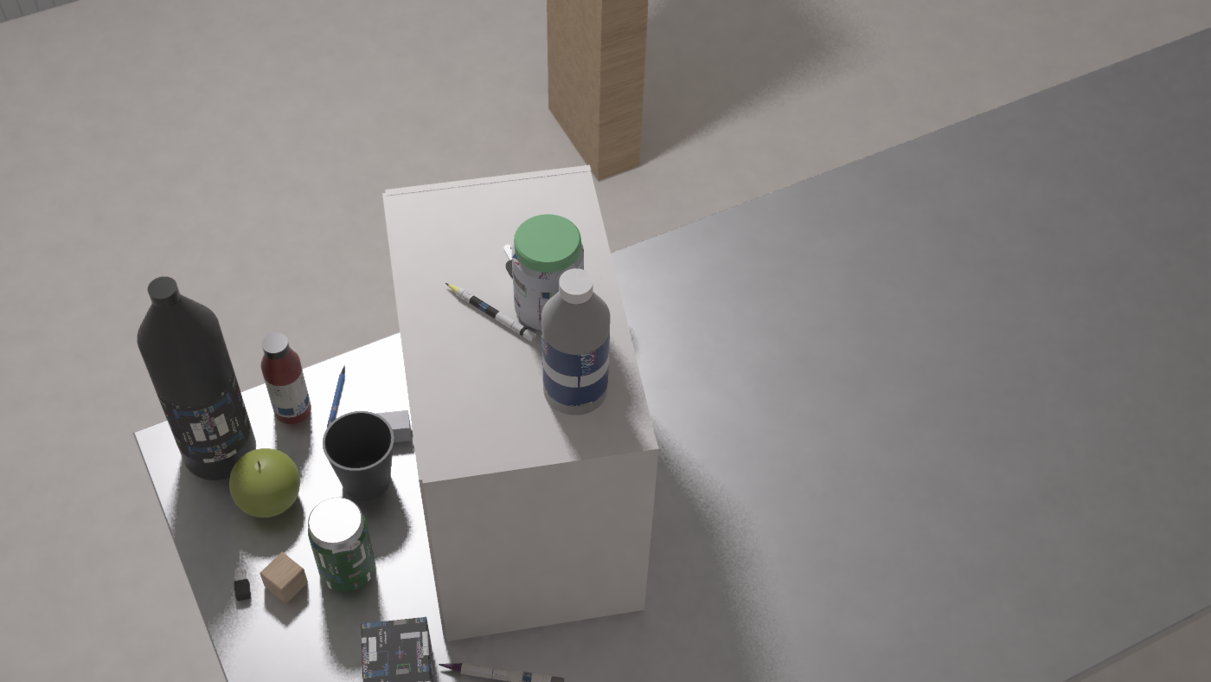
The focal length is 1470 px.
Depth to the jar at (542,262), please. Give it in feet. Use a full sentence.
The jar at (542,262) has a depth from the camera of 4.5ft.

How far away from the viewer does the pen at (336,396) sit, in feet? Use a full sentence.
Judging by eye, the pen at (336,396) is 5.9ft from the camera.

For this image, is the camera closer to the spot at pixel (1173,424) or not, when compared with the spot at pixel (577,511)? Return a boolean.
False

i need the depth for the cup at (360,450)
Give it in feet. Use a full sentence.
The distance from the camera to the cup at (360,450) is 5.7ft.

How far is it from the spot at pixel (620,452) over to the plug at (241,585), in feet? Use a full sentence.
Measured in 3D, the distance from the spot at pixel (620,452) to the plug at (241,585) is 1.7ft.

